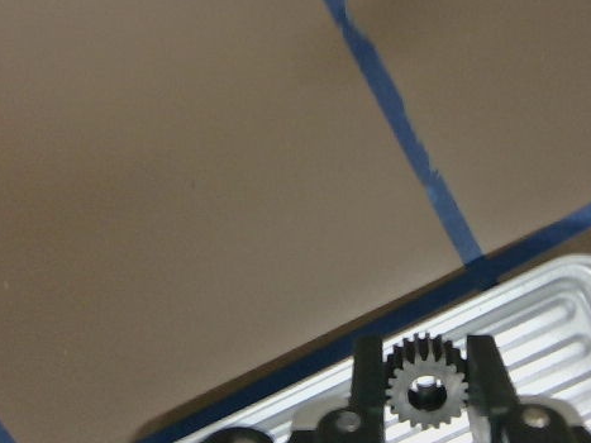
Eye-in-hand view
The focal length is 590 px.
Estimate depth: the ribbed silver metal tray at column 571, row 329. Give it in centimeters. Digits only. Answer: 26.7
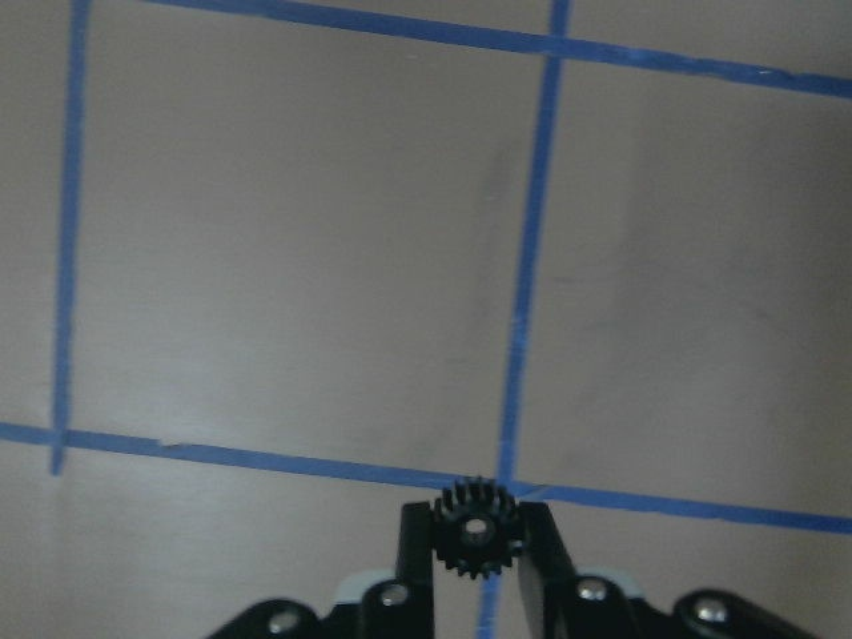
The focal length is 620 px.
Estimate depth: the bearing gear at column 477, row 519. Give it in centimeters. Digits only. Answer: 14.6
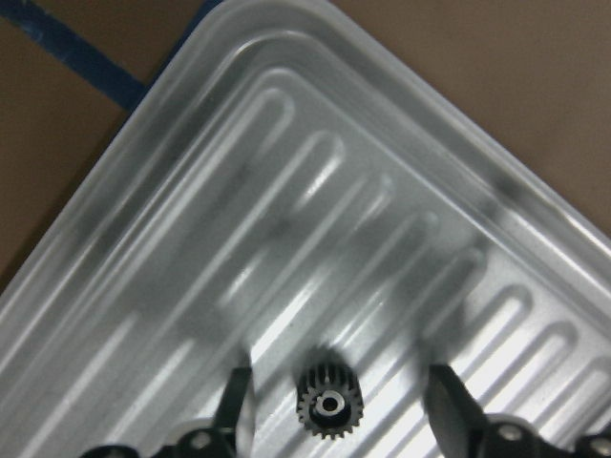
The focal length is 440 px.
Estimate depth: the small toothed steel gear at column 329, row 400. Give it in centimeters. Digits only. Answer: 14.0
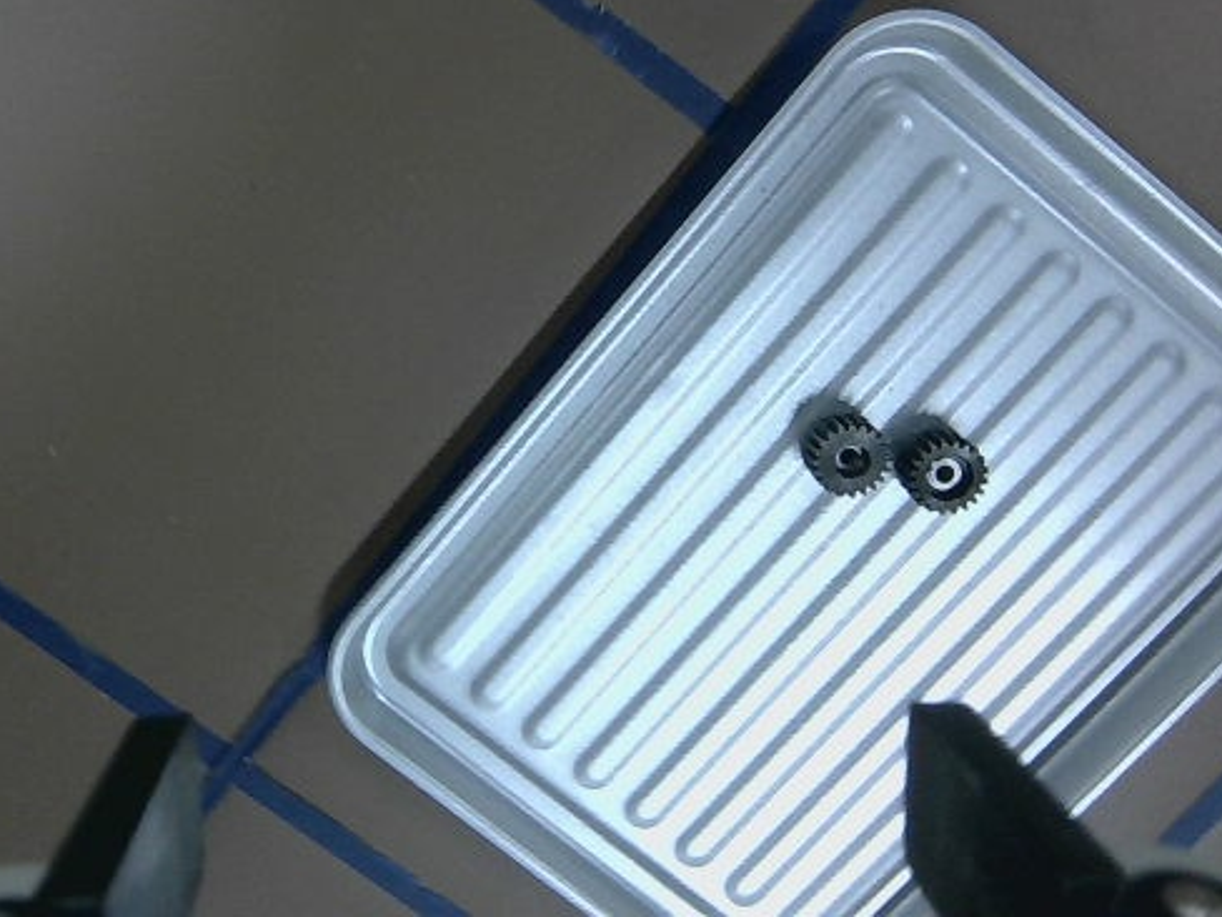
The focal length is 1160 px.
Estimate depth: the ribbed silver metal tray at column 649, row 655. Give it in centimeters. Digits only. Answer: 33.9
